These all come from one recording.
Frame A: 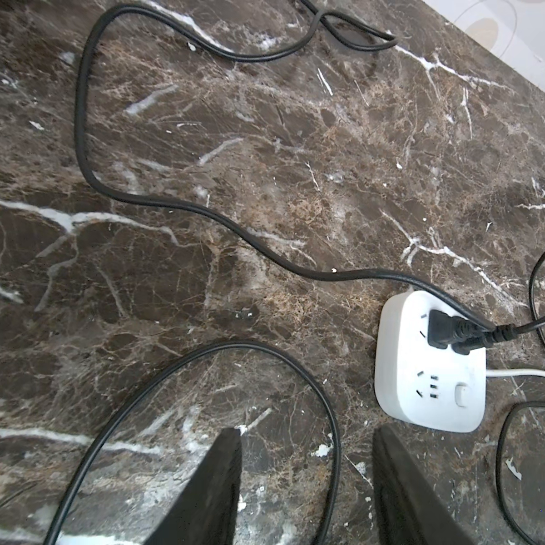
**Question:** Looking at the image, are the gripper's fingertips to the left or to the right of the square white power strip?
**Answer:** left

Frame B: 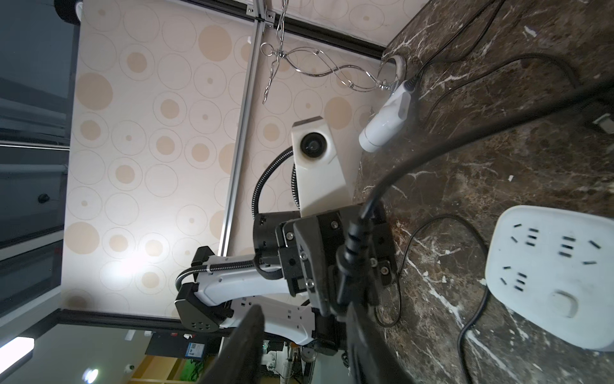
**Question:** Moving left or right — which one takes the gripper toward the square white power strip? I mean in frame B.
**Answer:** right

